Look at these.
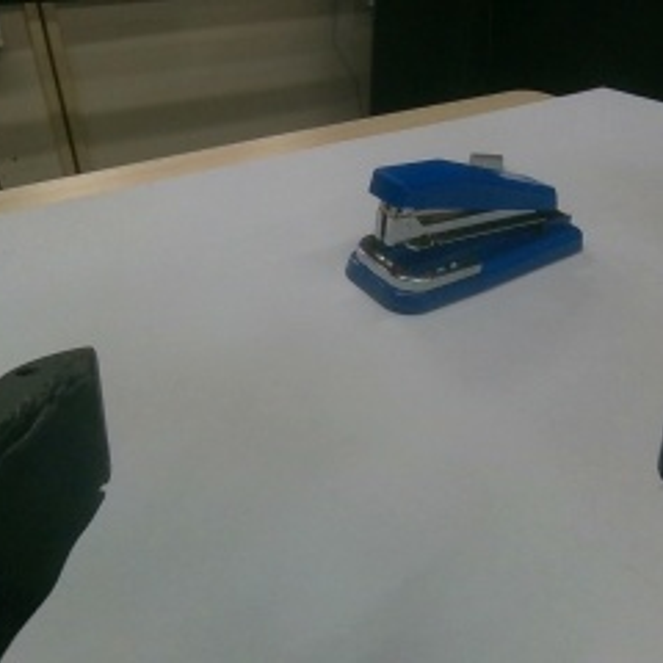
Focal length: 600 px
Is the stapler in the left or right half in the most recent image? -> right
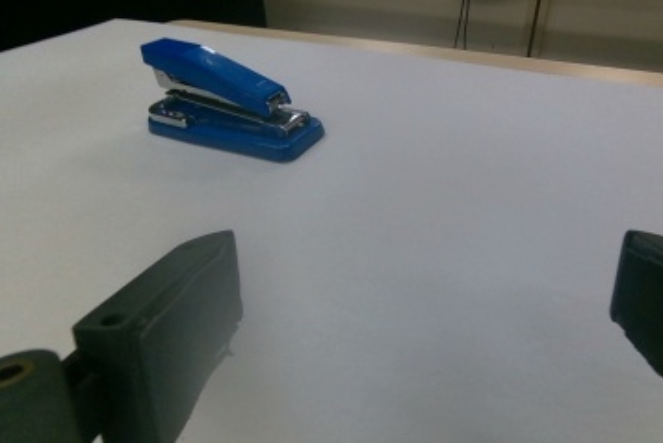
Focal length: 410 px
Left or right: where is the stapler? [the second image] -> left
